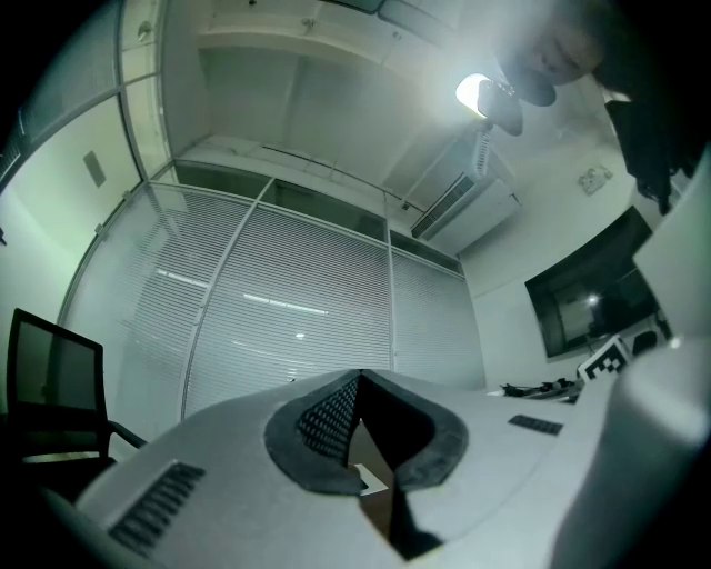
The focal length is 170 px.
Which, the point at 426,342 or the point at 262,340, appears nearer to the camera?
the point at 262,340

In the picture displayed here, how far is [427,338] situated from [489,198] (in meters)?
1.555

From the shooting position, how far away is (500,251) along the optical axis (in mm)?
1689

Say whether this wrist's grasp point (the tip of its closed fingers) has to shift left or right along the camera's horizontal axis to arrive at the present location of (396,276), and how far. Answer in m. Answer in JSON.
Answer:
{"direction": "right", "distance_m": 0.333}

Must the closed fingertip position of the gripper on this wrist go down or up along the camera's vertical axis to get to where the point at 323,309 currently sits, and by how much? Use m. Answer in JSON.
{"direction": "down", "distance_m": 0.107}

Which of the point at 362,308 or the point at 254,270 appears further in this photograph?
the point at 362,308

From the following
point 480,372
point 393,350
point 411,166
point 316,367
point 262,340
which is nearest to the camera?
point 262,340

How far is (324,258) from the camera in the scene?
1.273 metres

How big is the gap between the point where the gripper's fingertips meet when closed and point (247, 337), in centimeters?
98.7

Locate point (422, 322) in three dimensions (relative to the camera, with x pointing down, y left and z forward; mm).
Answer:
(334, -567, 1425)

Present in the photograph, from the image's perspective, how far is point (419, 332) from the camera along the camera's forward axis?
136.1 centimetres

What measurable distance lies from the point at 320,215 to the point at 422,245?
4.118 feet

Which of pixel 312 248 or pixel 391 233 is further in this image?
pixel 391 233

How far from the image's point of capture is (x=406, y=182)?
2.037 metres

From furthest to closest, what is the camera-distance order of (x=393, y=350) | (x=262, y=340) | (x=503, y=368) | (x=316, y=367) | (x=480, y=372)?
1. (x=480, y=372)
2. (x=503, y=368)
3. (x=393, y=350)
4. (x=316, y=367)
5. (x=262, y=340)

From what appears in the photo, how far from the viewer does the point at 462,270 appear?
2.159 m

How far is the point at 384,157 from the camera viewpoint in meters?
1.752

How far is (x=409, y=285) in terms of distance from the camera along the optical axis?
155.3 cm

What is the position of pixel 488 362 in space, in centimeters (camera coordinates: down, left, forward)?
(85.9, -143.1, 149.4)

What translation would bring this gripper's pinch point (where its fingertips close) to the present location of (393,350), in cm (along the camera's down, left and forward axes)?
(42.9, -24.8, 107.1)

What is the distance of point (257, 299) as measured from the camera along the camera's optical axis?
0.932m

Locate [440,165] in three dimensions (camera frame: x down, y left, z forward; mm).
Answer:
(-1519, -1022, 1721)

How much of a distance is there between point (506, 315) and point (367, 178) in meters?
2.382

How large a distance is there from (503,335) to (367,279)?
1594 millimetres

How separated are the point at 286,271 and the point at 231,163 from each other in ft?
4.739

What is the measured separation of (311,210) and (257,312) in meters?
1.031

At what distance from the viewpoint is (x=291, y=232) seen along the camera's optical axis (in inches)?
48.68
